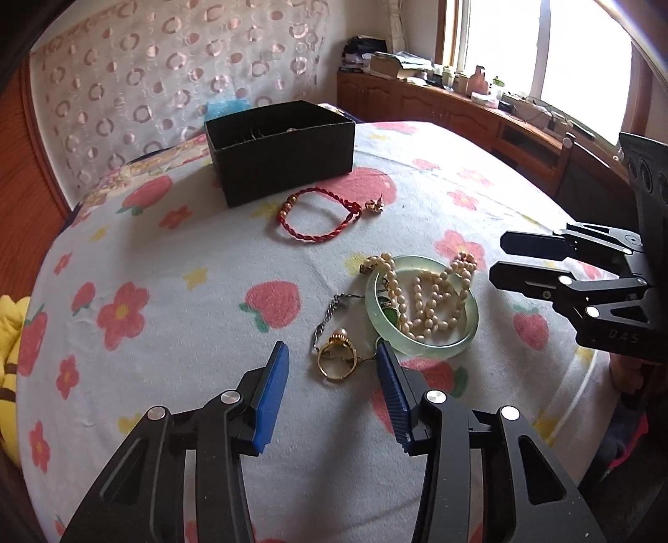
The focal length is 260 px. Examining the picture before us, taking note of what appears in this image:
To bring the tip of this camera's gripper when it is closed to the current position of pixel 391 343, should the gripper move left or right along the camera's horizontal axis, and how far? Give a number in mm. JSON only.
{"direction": "right", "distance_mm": 31}

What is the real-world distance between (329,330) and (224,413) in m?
0.080

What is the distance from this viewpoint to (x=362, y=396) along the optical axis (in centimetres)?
11.6

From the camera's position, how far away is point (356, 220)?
196 millimetres

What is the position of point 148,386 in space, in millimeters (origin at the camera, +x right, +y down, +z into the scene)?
(-106, 59, 110)

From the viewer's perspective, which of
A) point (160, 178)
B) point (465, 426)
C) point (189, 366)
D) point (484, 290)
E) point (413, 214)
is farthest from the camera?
point (160, 178)

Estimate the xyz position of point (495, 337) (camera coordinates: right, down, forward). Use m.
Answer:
(0.101, 0.033, 0.134)

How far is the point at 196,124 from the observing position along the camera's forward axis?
1486mm

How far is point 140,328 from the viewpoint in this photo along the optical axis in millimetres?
133

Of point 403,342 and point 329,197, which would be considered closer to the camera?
point 403,342

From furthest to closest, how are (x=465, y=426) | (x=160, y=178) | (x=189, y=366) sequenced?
(x=160, y=178)
(x=189, y=366)
(x=465, y=426)

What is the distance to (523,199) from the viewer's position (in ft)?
0.797

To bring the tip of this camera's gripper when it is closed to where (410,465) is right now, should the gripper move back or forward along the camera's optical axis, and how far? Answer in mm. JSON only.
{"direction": "back", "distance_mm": 37}

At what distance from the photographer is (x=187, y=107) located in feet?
4.413

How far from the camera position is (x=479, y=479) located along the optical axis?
84mm

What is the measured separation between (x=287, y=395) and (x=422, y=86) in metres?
1.699

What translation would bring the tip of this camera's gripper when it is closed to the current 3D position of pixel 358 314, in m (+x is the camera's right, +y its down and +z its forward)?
(0.014, -0.017, 0.014)

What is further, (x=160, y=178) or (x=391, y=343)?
(x=160, y=178)

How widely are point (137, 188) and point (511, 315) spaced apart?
1.384 feet

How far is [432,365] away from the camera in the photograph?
12.5 centimetres

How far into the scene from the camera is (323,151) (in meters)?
0.209

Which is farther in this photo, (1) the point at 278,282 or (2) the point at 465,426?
(1) the point at 278,282

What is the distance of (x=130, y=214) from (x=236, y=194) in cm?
14.6

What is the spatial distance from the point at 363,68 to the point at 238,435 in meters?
2.242

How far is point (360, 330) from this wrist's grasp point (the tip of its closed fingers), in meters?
0.019

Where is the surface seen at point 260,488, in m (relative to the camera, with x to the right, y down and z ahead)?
(-0.033, 0.093, 0.085)

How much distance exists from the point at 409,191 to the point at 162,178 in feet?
0.988
